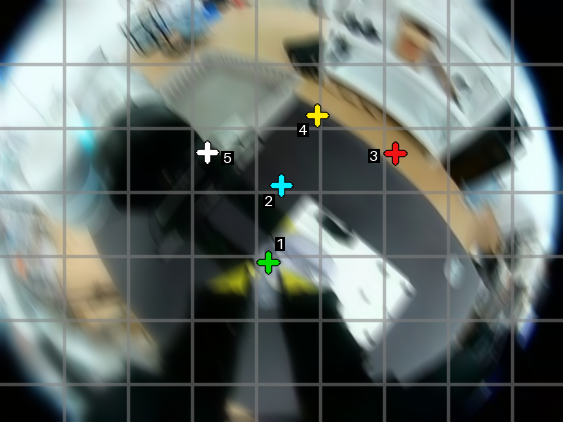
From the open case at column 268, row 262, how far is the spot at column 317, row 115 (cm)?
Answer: Roughly 36.4 centimeters.
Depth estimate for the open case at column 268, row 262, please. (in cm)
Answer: Roughly 12.4 centimeters from the viewpoint.
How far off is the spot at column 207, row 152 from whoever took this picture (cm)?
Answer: I'd estimate 13.6 centimeters.
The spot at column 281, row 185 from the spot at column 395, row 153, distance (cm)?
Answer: Straight line: 123.7 centimeters.
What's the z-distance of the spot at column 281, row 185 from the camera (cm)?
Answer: Depth: 34.5 centimeters.
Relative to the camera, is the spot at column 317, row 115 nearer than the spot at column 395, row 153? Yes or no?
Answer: Yes
